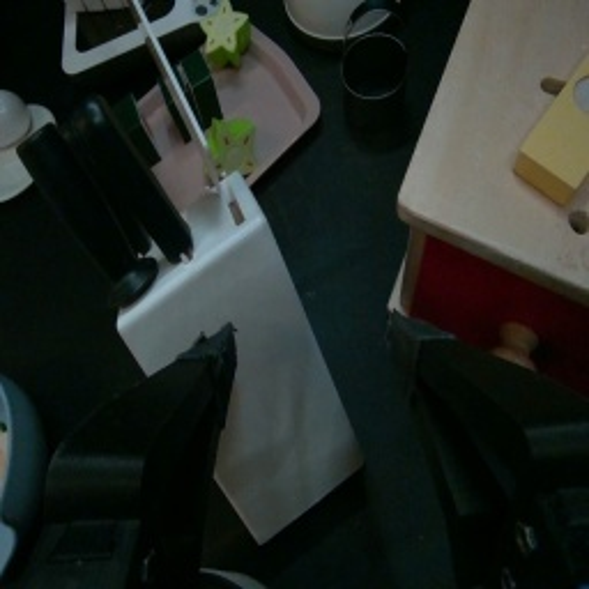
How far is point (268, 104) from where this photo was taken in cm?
37.5

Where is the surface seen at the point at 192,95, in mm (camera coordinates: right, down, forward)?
(-97, -143, 342)

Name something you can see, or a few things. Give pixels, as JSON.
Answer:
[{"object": "holder", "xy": [242, 346]}]

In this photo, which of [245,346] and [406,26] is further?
[406,26]

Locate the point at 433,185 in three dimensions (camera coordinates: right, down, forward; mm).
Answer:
(67, -40, 172)

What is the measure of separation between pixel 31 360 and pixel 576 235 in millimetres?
414

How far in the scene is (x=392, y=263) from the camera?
0.288 m

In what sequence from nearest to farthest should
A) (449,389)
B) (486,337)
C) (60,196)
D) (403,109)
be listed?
(449,389), (60,196), (486,337), (403,109)

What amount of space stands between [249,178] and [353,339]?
150mm

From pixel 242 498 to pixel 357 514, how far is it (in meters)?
0.080

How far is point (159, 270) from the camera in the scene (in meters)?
0.159

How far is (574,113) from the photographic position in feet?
0.525

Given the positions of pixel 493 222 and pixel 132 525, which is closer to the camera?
pixel 132 525

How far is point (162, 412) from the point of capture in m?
0.085

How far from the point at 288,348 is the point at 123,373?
196 mm

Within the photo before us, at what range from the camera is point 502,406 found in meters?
0.079

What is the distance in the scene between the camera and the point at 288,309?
0.171 m

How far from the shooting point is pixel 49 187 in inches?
5.42
